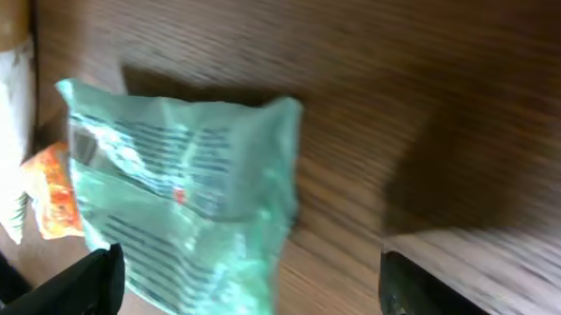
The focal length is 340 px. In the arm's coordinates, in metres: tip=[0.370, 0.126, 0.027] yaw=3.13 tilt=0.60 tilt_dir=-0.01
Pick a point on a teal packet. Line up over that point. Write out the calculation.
Teal packet: at (184, 165)
Going straight down, the gripper lands at: (293, 214)
Gap right in the picture: about -0.035 m
Gap up in the picture: about 0.016 m
Picture right, in the arm's axes = (cos(yaw), sin(yaw)) = (cos(3.13), sin(3.13)) = (-1.000, 0.012)
Picture up, in the arm's axes = (-sin(yaw), cos(yaw)) = (-0.012, -1.000)
Move = gap right * picture right + gap up * picture up = -0.035 * (-1.000, 0.012) + 0.016 * (-0.012, -1.000) = (0.035, -0.016) m
Target = tip + move = (0.370, 0.126) + (0.035, -0.016) = (0.405, 0.110) m
Distance to move = sqrt(0.035^2 + (-0.016)^2) = 0.038 m
Already lined up (within 0.02 m)? 0.038 >= 0.02, so no
